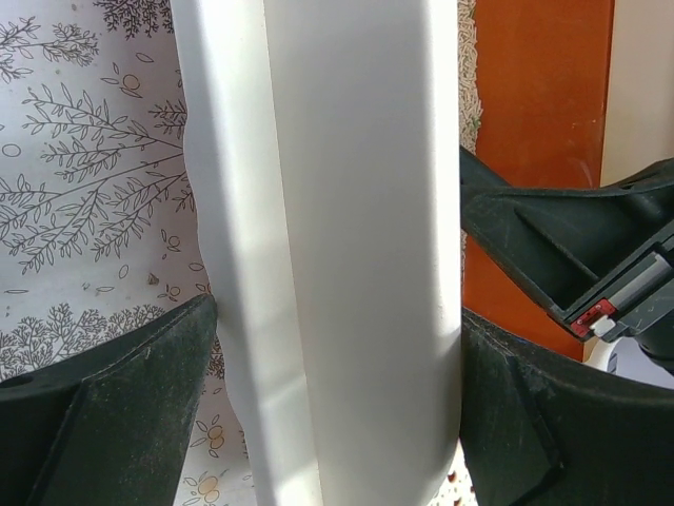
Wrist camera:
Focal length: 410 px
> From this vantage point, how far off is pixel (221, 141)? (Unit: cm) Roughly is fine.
12cm
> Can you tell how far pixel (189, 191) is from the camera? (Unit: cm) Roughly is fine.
23cm
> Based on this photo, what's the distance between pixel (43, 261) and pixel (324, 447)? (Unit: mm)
156mm
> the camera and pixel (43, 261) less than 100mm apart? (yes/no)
no
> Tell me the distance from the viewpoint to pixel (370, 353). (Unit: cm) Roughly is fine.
12cm
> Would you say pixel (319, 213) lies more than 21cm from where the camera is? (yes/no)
no
